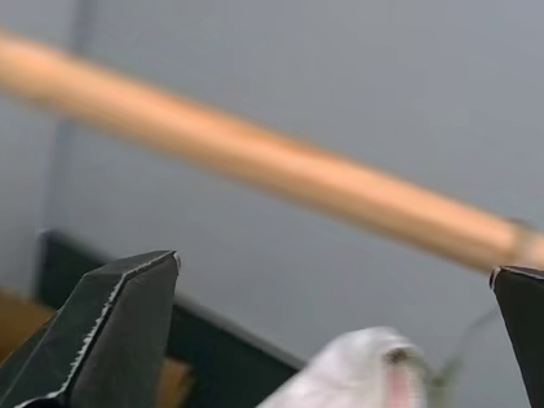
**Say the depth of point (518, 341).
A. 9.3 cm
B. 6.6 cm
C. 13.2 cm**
A.

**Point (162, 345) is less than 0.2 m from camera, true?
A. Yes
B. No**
A.

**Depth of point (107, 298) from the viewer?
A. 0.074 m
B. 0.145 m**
A.

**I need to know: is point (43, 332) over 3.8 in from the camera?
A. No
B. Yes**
A.

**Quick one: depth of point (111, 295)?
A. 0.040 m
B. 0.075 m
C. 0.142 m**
B.

